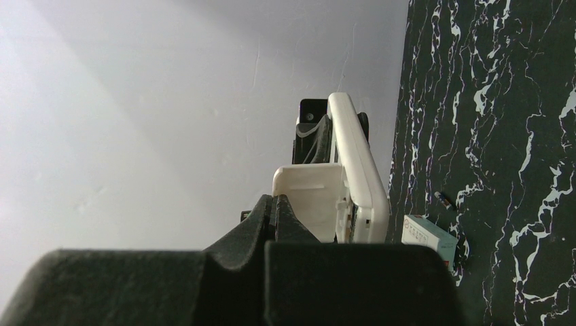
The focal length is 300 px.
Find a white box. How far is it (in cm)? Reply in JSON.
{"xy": [422, 233], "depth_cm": 49.8}
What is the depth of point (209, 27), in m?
0.623
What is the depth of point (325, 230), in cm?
15.6
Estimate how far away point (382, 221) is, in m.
0.120
